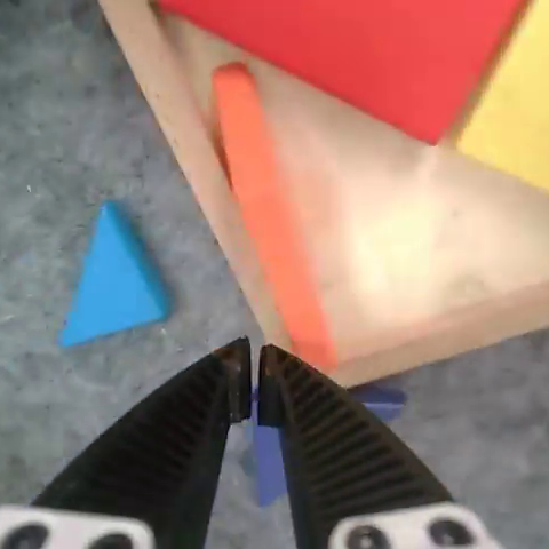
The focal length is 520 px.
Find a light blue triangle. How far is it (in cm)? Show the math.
Pixel: (120, 294)
Opposite edges: (82, 272), (170, 299)
Apparent size = √((170 − 82)² + (299 − 272)²) = 92 px
Real size ≈ 2.4 cm
Depth = focal length × real size ÷ apparent size = 520 × 2.4 ÷ 92 = 13.6 cm
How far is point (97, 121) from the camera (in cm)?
13.1
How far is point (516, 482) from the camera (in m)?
0.193
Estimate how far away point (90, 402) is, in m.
0.170
